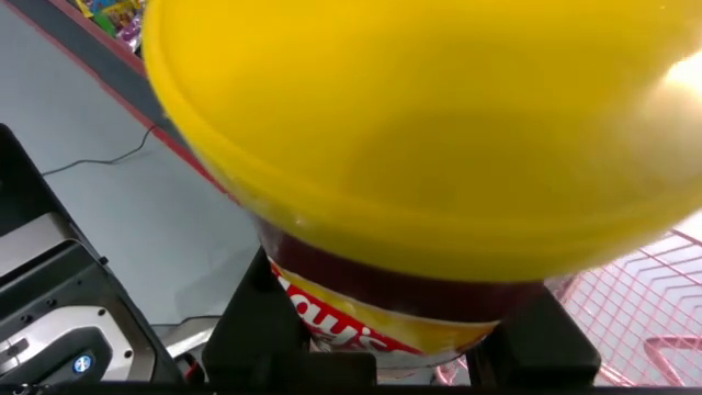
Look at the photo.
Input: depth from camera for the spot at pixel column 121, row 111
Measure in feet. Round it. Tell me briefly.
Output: Looks like 5 feet.
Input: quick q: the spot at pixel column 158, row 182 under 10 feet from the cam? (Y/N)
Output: Y
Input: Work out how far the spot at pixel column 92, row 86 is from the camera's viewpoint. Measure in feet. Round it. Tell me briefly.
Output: 5 feet.
